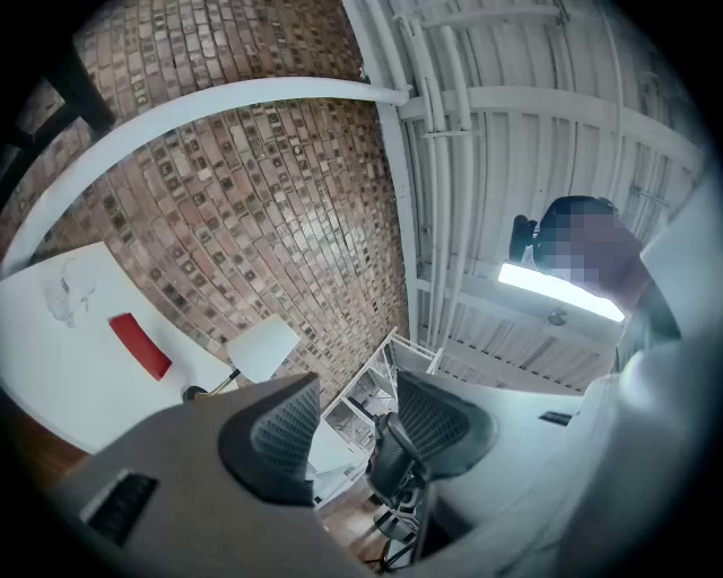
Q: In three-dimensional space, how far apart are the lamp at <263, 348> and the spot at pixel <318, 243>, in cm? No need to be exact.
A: 69cm
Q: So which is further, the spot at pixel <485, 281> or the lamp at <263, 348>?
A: the spot at pixel <485, 281>
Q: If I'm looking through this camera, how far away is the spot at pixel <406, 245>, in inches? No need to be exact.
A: 69in
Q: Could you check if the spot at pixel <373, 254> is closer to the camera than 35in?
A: no
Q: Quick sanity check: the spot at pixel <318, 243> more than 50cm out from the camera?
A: yes
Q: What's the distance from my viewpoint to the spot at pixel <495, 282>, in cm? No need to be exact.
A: 181cm
